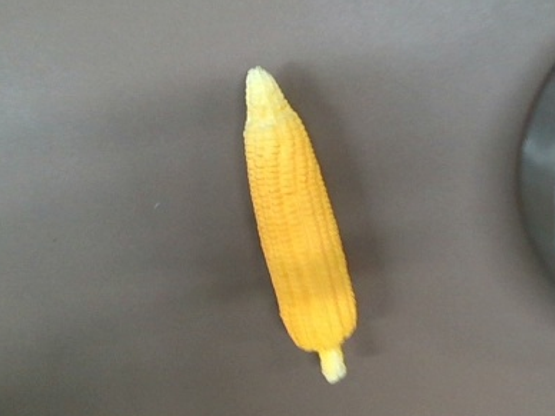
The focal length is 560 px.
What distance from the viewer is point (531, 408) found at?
391 millimetres

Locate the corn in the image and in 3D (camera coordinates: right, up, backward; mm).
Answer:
(296, 226), at (12, -12, -340)

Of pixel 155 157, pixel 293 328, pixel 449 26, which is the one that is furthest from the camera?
pixel 155 157

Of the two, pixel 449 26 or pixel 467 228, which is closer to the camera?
pixel 449 26

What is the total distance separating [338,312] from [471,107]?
0.15 meters

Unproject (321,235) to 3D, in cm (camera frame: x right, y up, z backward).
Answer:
(2.8, -1.7, -34.3)

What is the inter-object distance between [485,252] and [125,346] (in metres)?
0.27

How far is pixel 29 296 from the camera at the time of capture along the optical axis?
0.42 m

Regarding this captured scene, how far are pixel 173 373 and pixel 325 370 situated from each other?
12.5cm

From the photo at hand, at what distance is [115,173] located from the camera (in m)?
0.39

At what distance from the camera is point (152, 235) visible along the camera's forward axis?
0.40 metres

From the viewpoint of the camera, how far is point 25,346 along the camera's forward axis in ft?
1.44

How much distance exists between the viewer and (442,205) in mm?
360

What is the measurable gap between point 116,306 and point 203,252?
0.08 meters

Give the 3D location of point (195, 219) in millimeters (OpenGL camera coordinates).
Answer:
(-55, -8, -389)

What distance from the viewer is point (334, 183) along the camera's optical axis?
368mm

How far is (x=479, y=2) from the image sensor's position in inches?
12.74

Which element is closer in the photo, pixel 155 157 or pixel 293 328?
pixel 293 328
